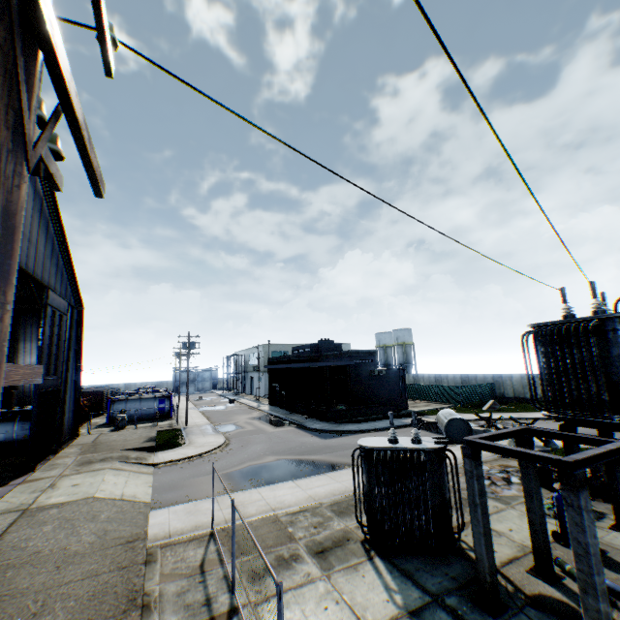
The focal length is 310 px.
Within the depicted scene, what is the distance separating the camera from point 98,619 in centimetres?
662

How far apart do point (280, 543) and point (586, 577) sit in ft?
26.0

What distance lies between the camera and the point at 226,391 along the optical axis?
261 feet

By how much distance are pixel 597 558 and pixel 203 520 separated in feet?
38.3

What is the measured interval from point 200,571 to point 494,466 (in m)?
14.8

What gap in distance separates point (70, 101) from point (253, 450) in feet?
77.7

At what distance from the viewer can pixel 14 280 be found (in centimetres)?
114

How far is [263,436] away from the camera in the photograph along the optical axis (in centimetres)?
2681

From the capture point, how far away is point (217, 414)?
4162cm

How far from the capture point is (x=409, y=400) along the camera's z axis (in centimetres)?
4506

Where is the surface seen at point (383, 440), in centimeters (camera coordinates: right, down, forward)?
(255, 455, 1082)

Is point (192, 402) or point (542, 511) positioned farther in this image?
point (192, 402)

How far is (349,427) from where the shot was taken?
27844 mm

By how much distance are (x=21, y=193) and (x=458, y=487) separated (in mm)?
12112

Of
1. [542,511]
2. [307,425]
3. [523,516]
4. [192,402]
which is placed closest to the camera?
[542,511]

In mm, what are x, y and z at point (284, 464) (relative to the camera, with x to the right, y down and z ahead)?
(-1559, 9385, 18828)

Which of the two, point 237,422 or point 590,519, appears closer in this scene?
point 590,519

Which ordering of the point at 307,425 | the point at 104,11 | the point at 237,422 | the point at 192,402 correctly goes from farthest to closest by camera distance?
1. the point at 192,402
2. the point at 237,422
3. the point at 307,425
4. the point at 104,11

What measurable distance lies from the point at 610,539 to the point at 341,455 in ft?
42.7

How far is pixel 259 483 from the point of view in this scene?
1587cm

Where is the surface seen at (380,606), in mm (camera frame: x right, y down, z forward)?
(1646, 6959, 7266)

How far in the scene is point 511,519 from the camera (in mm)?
10883

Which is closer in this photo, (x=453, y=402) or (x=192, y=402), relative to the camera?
(x=453, y=402)
